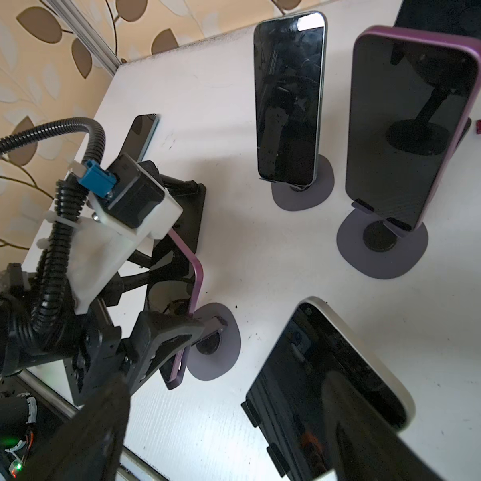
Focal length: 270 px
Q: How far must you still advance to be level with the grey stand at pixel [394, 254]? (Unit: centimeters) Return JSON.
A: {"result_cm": 18.4}
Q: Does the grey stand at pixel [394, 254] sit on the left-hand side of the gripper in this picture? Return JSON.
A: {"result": false}
